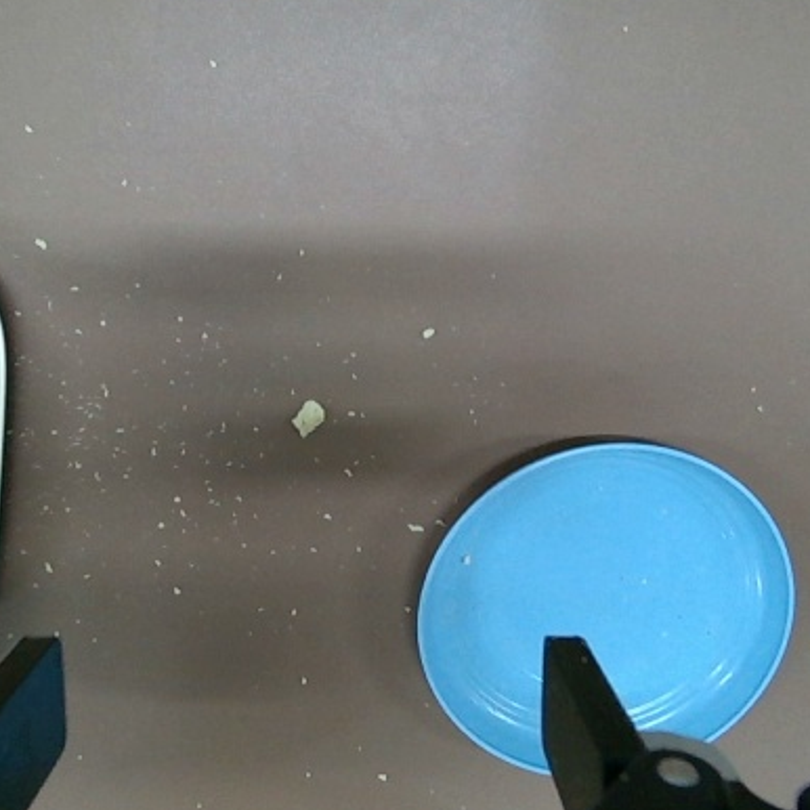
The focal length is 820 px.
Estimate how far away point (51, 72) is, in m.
0.378
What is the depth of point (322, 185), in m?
0.393
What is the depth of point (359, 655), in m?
0.454
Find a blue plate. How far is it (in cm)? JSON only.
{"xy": [628, 546], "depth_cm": 43.4}
